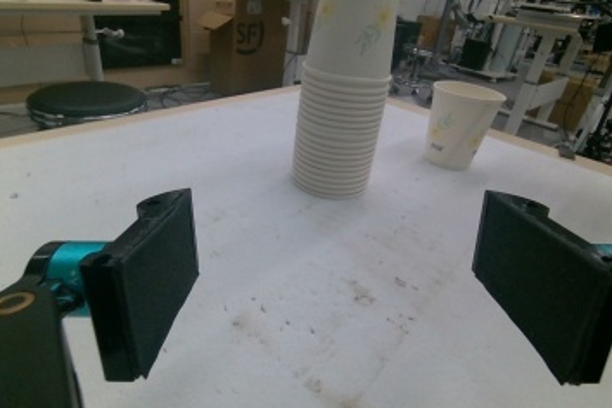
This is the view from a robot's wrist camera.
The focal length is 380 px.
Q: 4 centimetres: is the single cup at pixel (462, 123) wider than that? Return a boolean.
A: true
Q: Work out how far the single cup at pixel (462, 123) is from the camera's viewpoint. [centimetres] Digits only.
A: 38.1
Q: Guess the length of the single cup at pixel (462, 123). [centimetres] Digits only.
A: 10.0
